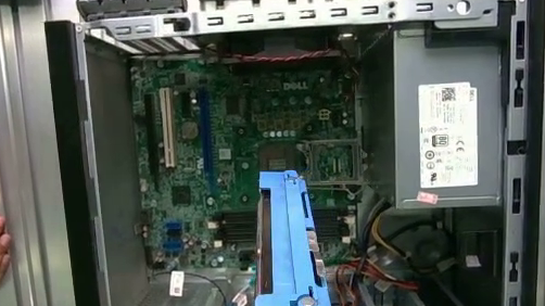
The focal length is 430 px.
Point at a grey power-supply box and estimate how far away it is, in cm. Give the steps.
Position in the image: (447, 127)
Edges: (432, 43), (438, 207)
Apparent span = √((438 − 432)² + (207 − 43)²) = 164 px
Physical span ≈ 12.3 cm
Distance = focal length × physical span ÷ apparent span = 430 × 12.3 ÷ 164 = 32.2 cm
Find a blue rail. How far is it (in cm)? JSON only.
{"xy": [292, 257], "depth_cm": 17.1}
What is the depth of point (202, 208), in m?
0.484
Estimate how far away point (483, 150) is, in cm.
32.1
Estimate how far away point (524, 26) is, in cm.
30.0
